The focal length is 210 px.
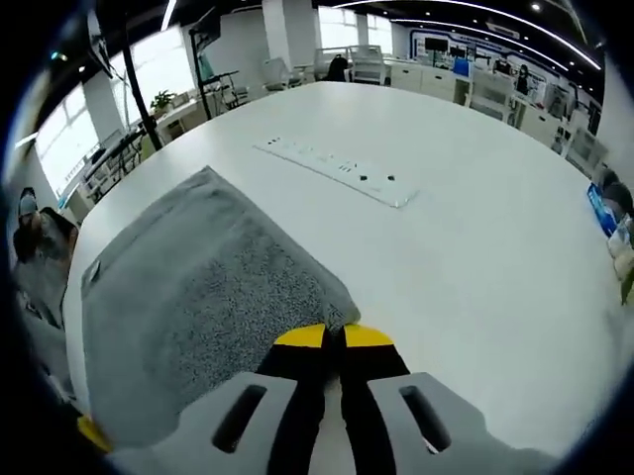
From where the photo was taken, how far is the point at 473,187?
0.221 m

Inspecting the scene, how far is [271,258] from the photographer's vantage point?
158 millimetres

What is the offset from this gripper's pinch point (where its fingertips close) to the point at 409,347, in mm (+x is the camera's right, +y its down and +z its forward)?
(44, 25, -9)

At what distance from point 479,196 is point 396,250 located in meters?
0.148

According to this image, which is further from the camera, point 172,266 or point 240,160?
point 240,160

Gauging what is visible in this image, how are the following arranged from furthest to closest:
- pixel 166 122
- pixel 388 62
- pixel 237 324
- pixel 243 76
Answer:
pixel 243 76
pixel 388 62
pixel 166 122
pixel 237 324

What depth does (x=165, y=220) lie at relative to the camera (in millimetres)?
215

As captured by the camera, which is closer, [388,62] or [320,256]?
[320,256]

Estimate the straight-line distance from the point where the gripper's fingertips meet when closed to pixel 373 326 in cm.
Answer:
2.4

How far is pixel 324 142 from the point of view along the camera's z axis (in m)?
0.320

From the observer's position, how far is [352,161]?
27.3cm

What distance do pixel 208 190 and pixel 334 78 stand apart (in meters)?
2.532

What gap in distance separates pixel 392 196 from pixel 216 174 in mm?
245

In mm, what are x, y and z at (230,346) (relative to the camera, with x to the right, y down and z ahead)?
(-66, 78, 113)

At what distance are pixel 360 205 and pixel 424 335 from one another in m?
0.140

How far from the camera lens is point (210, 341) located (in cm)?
11.5

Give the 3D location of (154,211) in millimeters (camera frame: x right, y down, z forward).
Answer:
(-263, -29, 233)

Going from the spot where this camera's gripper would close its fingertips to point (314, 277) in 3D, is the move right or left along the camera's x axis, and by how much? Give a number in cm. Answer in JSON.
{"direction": "left", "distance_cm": 2.1}

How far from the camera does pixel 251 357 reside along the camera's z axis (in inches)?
4.31

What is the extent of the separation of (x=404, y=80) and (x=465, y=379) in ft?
8.675

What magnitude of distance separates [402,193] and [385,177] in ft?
0.112

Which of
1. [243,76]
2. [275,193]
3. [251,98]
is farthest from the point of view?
[243,76]

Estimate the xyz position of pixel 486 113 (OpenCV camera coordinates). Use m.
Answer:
(1.573, -1.168, 1.376)

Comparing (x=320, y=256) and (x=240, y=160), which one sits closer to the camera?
(x=320, y=256)

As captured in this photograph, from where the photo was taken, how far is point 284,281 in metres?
0.143

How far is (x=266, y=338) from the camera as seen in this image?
11.7 centimetres

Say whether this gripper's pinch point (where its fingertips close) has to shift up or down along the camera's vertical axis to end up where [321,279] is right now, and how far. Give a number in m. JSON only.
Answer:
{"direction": "up", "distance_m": 0.022}
